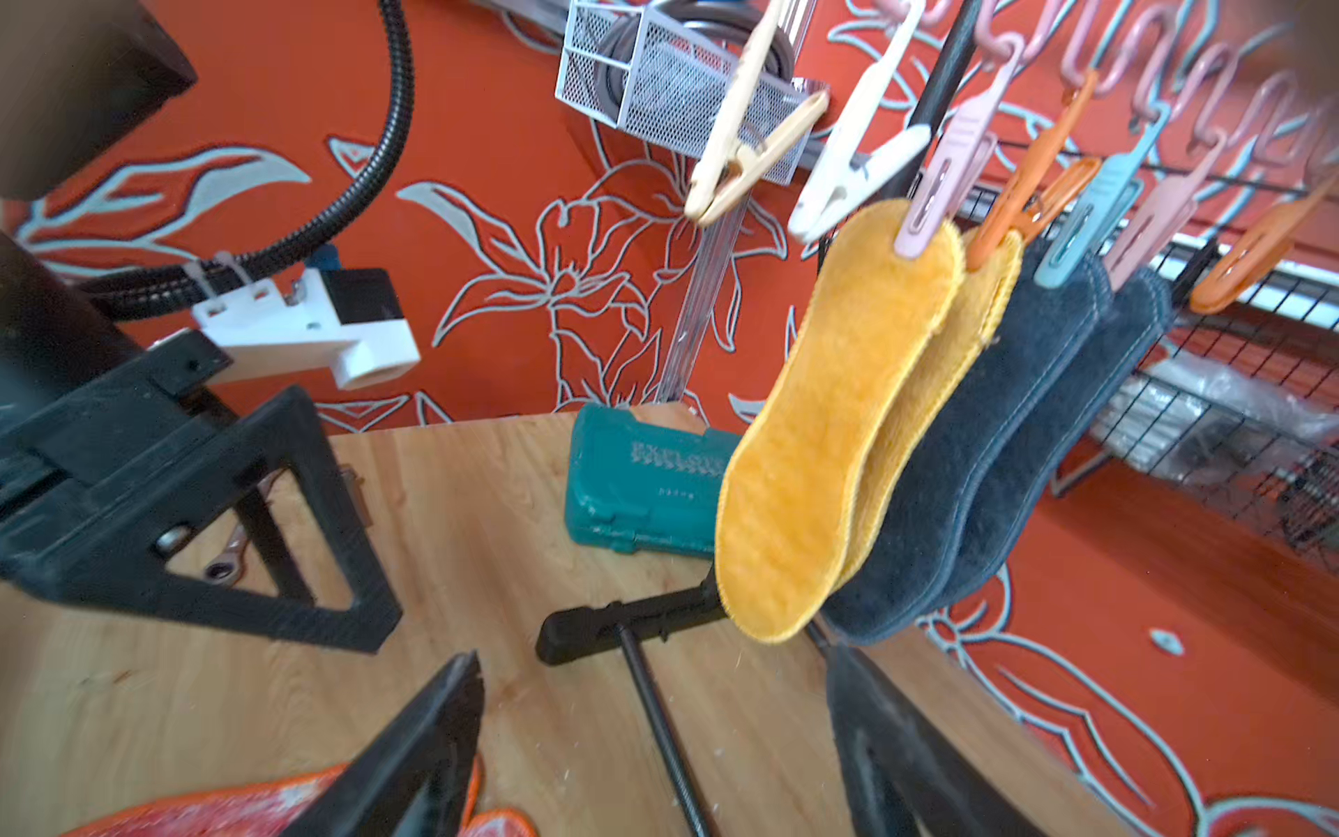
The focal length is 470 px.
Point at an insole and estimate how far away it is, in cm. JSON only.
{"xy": [881, 300], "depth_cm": 21.5}
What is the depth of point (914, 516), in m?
0.288
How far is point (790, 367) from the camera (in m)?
0.255
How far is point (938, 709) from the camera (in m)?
0.434
